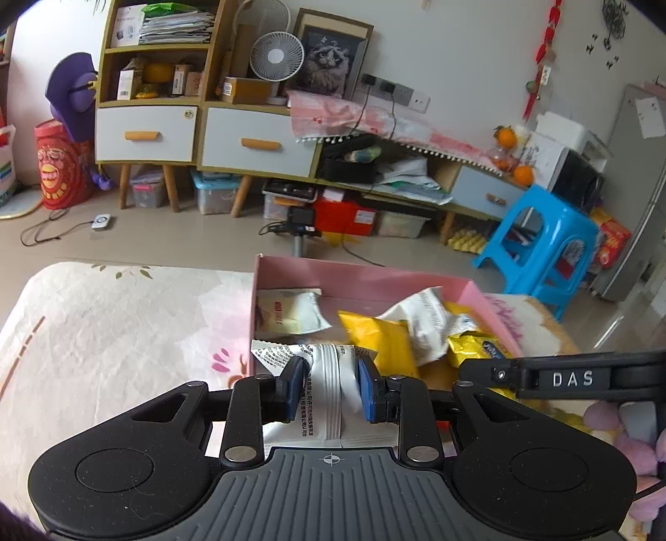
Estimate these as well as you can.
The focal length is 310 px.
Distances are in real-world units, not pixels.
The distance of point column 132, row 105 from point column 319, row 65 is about 67.7 centimetres.
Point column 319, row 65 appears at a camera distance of 94.4 centimetres.
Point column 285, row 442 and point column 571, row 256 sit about 187.5 centimetres from each other.
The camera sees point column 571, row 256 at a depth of 138.0 centimetres.
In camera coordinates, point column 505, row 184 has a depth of 112.0 centimetres.
